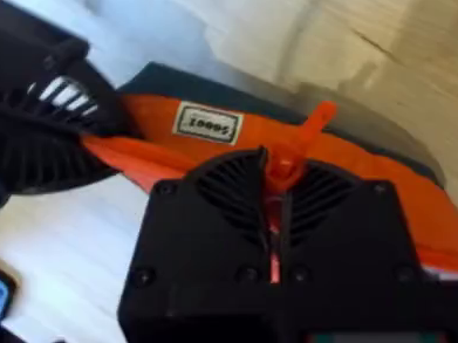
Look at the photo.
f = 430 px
The small white label located at (210,123) is approximately 1.9 cm in width.
End to end, the small white label located at (210,123) spans about 4.0 cm.
The depth of the small white label located at (210,123) is 25.4 cm.
